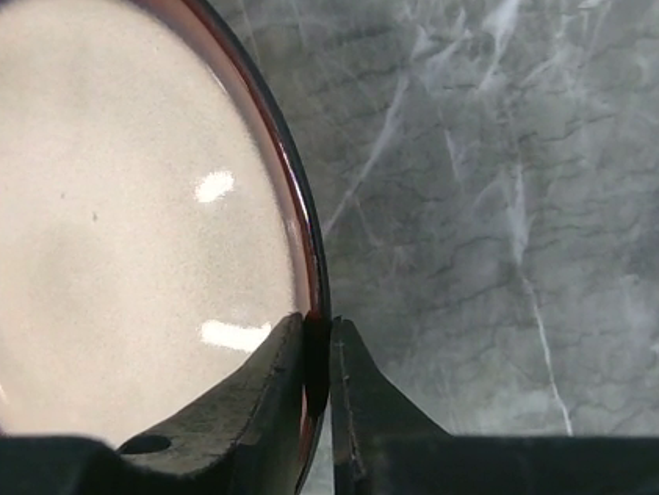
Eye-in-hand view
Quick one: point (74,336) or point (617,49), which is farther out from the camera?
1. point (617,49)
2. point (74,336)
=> 2
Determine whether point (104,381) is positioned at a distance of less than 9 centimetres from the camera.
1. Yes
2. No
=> 2
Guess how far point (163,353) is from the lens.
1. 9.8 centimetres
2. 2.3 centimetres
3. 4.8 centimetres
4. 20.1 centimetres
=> 4
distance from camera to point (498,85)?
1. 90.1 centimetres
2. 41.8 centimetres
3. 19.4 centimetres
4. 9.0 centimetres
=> 3
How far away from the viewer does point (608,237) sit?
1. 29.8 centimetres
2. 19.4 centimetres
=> 2
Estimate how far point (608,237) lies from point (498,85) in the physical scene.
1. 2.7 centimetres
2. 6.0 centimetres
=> 2
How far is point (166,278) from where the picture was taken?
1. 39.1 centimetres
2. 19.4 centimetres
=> 2
